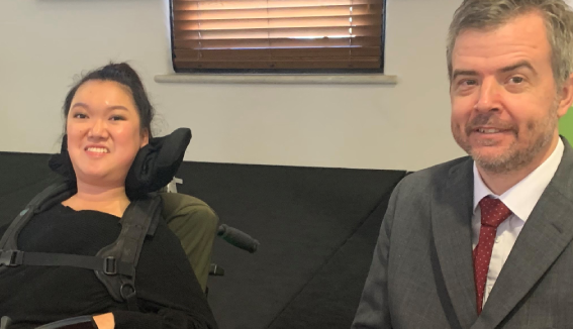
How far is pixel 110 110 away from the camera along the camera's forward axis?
5.69 ft

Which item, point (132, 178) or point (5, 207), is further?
point (5, 207)

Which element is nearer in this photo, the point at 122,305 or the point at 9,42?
the point at 122,305

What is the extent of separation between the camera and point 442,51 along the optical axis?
13.8 feet

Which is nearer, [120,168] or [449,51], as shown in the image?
[449,51]

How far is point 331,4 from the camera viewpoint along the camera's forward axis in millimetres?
4537

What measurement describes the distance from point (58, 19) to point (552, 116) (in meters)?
4.95

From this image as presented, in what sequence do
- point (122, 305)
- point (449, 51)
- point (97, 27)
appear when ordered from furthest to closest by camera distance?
1. point (97, 27)
2. point (122, 305)
3. point (449, 51)

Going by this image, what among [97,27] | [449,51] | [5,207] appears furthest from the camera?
[97,27]

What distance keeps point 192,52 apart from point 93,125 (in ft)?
11.2

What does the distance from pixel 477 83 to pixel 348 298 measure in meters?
1.62

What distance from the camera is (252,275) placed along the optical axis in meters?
2.94

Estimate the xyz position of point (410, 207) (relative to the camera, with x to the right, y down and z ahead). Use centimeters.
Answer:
(25, 9, 127)

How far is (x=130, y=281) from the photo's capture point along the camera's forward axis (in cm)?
155

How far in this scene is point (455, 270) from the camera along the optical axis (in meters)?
1.13

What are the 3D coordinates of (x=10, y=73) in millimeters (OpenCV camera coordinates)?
(-2365, -783, 5629)

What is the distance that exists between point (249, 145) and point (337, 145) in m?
0.73

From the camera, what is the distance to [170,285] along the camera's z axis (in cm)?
157

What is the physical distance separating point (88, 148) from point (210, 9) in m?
3.37

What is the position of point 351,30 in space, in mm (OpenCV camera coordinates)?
(470, -967, 4561)

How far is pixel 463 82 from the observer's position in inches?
44.9

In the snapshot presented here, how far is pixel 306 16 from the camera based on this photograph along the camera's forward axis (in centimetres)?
463

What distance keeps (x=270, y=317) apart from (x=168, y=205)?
0.87 m
